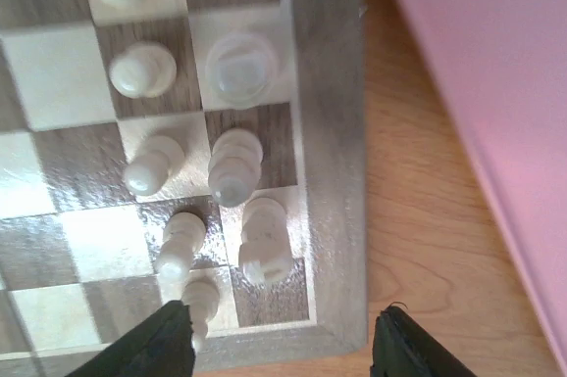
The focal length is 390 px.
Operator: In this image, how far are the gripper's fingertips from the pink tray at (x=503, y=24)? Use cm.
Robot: 14.0
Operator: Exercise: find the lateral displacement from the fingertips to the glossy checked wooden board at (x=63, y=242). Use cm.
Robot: 8.5 left
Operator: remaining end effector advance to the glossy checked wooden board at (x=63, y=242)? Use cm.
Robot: 4.9
